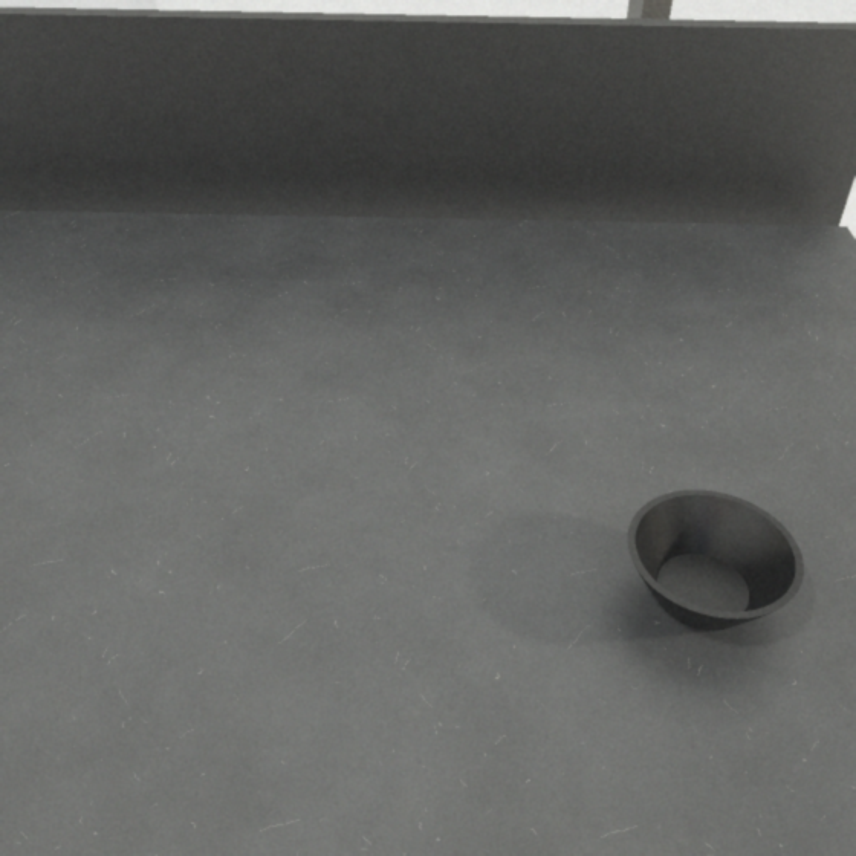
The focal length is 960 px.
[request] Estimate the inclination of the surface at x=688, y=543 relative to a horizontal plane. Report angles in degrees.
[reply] 59
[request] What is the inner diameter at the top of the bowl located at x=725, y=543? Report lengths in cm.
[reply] 9.2
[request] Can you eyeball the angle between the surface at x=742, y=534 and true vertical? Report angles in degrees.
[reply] 29
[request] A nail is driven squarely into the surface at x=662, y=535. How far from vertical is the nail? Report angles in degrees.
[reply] 60
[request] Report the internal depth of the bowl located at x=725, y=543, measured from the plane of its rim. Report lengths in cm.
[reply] 3.3
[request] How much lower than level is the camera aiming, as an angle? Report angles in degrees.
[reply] 40
